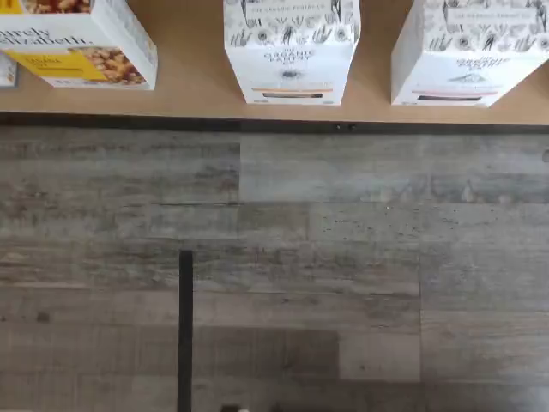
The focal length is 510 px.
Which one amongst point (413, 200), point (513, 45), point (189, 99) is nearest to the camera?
point (513, 45)

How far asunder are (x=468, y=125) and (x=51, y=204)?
576 mm

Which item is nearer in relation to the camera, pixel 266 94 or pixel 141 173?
pixel 266 94

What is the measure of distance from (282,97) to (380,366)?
372 millimetres

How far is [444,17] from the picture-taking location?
0.470m

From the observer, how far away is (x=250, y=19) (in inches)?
18.64

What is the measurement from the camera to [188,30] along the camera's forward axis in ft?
2.190

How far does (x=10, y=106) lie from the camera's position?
0.669 m

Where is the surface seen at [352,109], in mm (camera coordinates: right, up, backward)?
(90, 133, -651)

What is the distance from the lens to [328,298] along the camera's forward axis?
2.299 feet

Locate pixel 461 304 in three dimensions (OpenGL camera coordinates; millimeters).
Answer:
(239, -118, -691)

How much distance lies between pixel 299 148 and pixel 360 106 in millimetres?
113

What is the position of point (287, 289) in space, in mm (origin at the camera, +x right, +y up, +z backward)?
(8, -101, -705)

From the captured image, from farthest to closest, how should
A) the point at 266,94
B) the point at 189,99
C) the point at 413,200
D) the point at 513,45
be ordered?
the point at 413,200 → the point at 189,99 → the point at 266,94 → the point at 513,45

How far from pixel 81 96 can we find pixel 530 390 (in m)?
0.693

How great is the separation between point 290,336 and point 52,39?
0.452m

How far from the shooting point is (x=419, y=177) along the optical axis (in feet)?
2.332

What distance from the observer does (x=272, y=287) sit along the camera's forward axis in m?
0.706

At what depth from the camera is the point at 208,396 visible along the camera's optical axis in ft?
2.288

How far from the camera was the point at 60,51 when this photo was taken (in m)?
0.540

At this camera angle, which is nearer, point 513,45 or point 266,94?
point 513,45

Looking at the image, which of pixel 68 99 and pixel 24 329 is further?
pixel 24 329

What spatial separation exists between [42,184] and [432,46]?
0.555m
